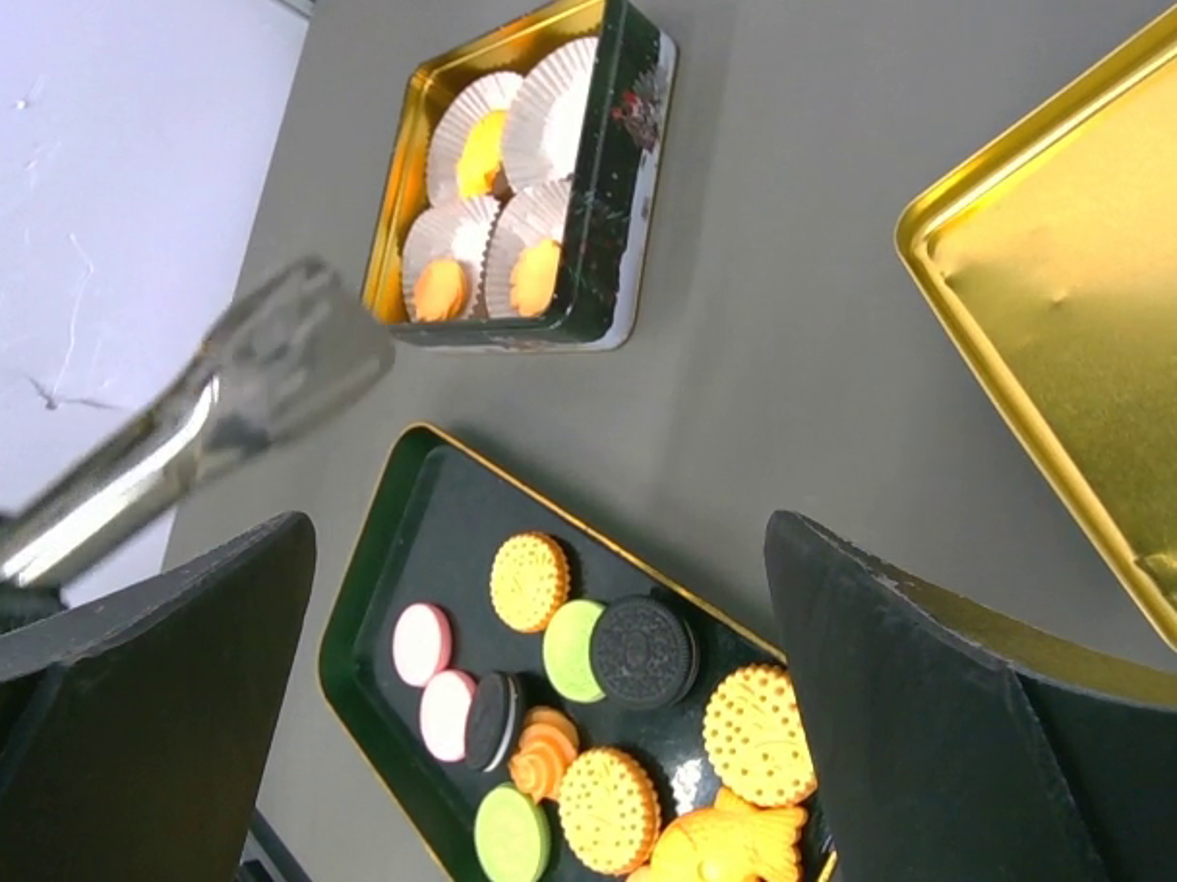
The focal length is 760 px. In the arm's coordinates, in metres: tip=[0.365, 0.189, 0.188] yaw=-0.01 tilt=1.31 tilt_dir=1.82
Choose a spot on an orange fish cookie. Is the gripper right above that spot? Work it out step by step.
Orange fish cookie: at (546, 755)
Going straight down, the gripper lands at: (877, 601)
Gap right in the image: about -0.151 m
Gap up in the image: about -0.059 m
Image right, in the arm's axes = (cos(yaw), sin(yaw)) = (cos(-0.01), sin(-0.01)) = (1.000, -0.010)
Image up, in the arm's axes = (-sin(yaw), cos(yaw)) = (0.010, 1.000)
Move = gap right * image right + gap up * image up = -0.151 * (1.000, -0.010) + (-0.059) * (0.010, 1.000) = (-0.152, -0.057) m
Target = tip + move = (0.365, 0.189) + (-0.152, -0.057) = (0.213, 0.132) m
Distance to move = sqrt((-0.152)^2 + (-0.057)^2) = 0.162 m
Lined up (within 0.02 m)? 0.162 >= 0.02, so no
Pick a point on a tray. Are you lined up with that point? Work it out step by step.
Tray: at (444, 509)
Going straight down, the gripper lands at: (877, 601)
Gap right in the image: about -0.245 m
Gap up in the image: about 0.071 m
Image right, in the arm's axes = (cos(yaw), sin(yaw)) = (cos(-0.01), sin(-0.01)) = (1.000, -0.010)
Image up, in the arm's axes = (-sin(yaw), cos(yaw)) = (0.010, 1.000)
Move = gap right * image right + gap up * image up = -0.245 * (1.000, -0.010) + 0.071 * (0.010, 1.000) = (-0.244, 0.073) m
Target = tip + move = (0.365, 0.189) + (-0.244, 0.073) = (0.121, 0.262) m
Distance to move = sqrt((-0.244)^2 + 0.073^2) = 0.255 m
Lined up (within 0.02 m)? 0.255 >= 0.02, so no
